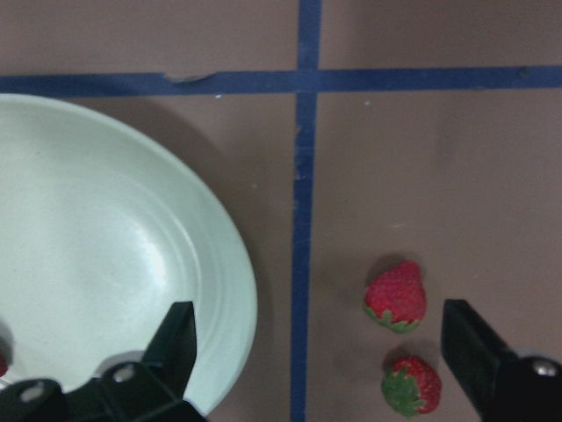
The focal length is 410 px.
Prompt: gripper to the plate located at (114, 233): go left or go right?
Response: left

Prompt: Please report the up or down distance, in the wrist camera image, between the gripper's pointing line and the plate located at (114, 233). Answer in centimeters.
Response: up by 1.8

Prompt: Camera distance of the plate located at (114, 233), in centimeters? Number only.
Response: 20.2

